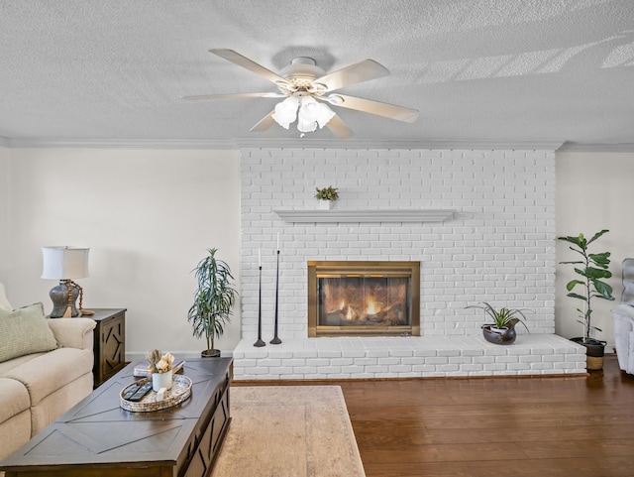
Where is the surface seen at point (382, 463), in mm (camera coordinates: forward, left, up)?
(2305, -368, -1258)

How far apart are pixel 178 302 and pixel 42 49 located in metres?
2.68

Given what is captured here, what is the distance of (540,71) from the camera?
7.97 feet

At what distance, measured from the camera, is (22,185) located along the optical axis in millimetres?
4148

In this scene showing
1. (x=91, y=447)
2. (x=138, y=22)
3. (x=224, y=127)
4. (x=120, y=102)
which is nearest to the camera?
(x=91, y=447)

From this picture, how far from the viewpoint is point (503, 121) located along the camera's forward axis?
137 inches

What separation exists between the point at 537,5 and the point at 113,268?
4.08 metres

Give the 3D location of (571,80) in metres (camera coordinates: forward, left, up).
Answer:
(2.56, -1.58, 0.98)

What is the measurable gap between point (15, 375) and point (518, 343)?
3.99m

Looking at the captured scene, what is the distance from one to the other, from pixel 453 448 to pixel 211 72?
8.69 ft

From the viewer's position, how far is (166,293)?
13.9ft

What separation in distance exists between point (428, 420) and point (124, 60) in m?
2.95

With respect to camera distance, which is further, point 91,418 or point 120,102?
point 120,102

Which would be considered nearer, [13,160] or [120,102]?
[120,102]

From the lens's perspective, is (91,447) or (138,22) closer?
(91,447)

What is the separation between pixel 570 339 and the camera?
14.2 feet

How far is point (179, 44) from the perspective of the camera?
81.4 inches

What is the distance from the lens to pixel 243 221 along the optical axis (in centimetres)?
417

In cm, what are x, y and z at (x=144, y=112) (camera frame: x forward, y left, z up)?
(323, 136, 99)

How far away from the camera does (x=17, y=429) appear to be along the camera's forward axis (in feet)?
7.27

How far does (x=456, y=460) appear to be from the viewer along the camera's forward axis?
7.66ft

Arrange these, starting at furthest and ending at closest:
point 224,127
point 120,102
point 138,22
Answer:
point 224,127, point 120,102, point 138,22

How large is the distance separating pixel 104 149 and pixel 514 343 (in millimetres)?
4466
